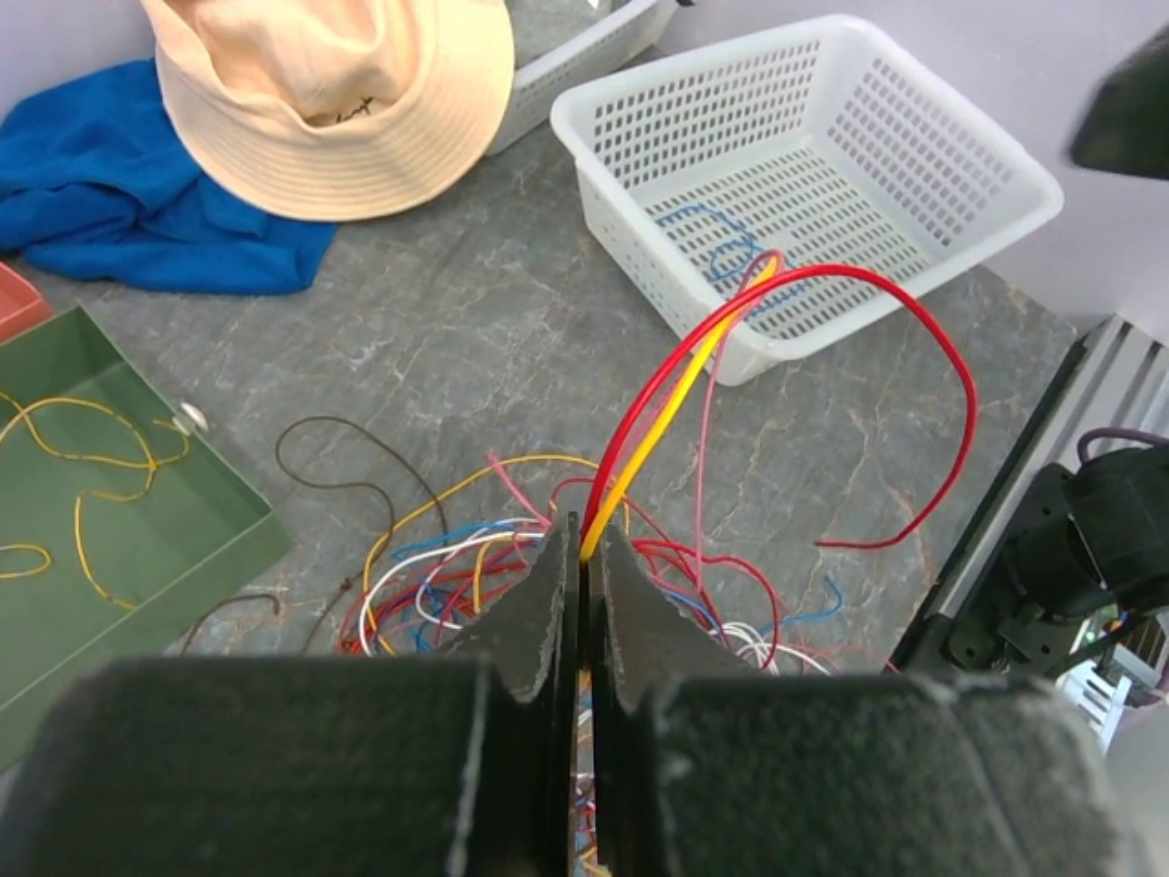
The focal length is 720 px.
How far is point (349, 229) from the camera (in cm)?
55.6
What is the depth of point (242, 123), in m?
0.505
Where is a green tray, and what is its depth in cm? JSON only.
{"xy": [176, 549], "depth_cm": 41.7}
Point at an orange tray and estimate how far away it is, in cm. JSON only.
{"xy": [22, 306], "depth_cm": 44.5}
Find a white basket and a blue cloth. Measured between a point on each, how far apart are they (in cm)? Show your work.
White basket: pixel (800, 137), depth ≈ 68.8 cm
Blue cloth: pixel (103, 192), depth ≈ 48.3 cm
Gap across the image ≈ 55.0 cm
Depth gap = 68.8 − 48.3 = 20.5 cm
Distance = √(gap across the image² + depth gap²) = √(55.0² + 20.5²) = 58.7 cm
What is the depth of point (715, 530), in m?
0.485
